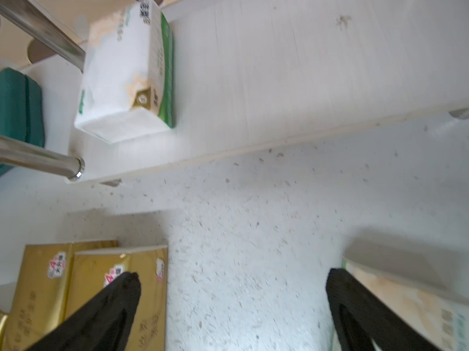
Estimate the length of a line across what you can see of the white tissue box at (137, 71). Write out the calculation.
Physical span ≈ 9.9 cm
Endpoints: (83, 72), (172, 71)
Span in pixels = sqrt((172 - 83)^2 + (72 - 71)^2) = 89 px
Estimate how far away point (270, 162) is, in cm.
26.4
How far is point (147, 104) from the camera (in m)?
0.191
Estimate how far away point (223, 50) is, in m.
0.244
